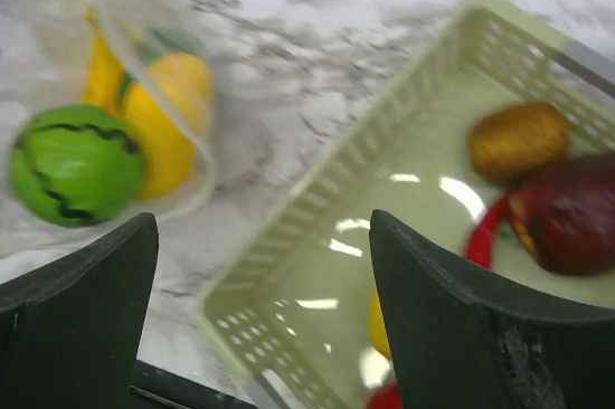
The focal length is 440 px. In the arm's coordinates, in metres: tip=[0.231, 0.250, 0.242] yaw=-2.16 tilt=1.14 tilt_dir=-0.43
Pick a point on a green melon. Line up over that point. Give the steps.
Green melon: at (77, 158)
Going straight down, the gripper lands at: (366, 250)
Offset right in the picture ≈ -0.135 m
Offset up in the picture ≈ 0.049 m
Picture right, in the arm's axes = (cos(yaw), sin(yaw)) = (cos(-2.16), sin(-2.16)) = (-0.556, -0.831)
Picture up, in the arm's axes = (-sin(yaw), cos(yaw)) = (0.831, -0.556)
Move = offset right × picture right + offset up × picture up = -0.135 × (-0.556, -0.831) + 0.049 × (0.831, -0.556) = (0.116, 0.085) m
New position = tip + move = (0.231, 0.250) + (0.116, 0.085) = (0.347, 0.335) m
Distance to move = √(0.116² + 0.085²) = 0.144 m
Lined up already (within 0.02 m)? 0.144 ≥ 0.02, so no
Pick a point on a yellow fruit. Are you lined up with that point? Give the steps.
Yellow fruit: at (181, 74)
Going straight down, the gripper lands at: (366, 250)
Offset right in the picture ≈ -0.102 m
Offset up in the picture ≈ 0.119 m
Picture right, in the arm's axes = (cos(yaw), sin(yaw)) = (cos(-2.16), sin(-2.16)) = (-0.556, -0.831)
Picture up, in the arm's axes = (-sin(yaw), cos(yaw)) = (0.831, -0.556)
Move = offset right × picture right + offset up × picture up = -0.102 × (-0.556, -0.831) + 0.119 × (0.831, -0.556) = (0.156, 0.019) m
New position = tip + move = (0.231, 0.250) + (0.156, 0.019) = (0.387, 0.269) m
Distance to move = √(0.156² + 0.019²) = 0.157 m
Lined up (within 0.02 m)? 0.157 ≥ 0.02, so no
